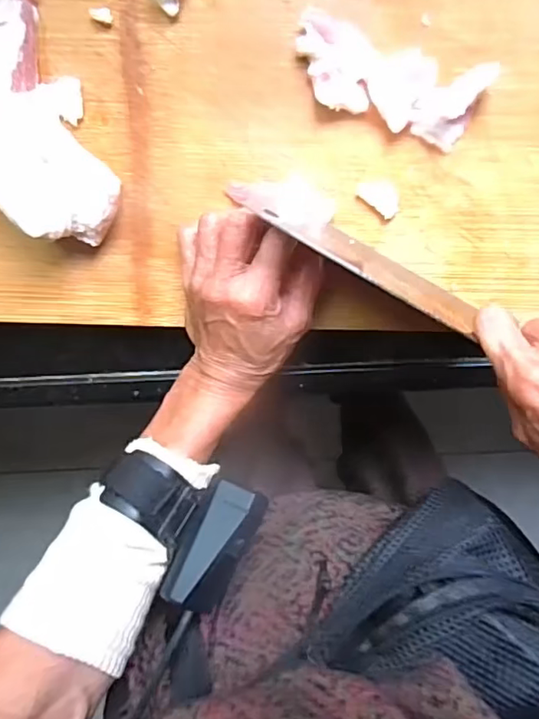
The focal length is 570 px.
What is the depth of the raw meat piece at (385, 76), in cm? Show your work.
Opposite edges: (300, 20), (496, 80)
True size ≈ 12.9 cm
Size in the image = √((496 - 300)² + (80 - 20)²) = 205 px
Depth = focal length · true size / size in the image = 570 · 12.9 / 205 = 35.9 cm
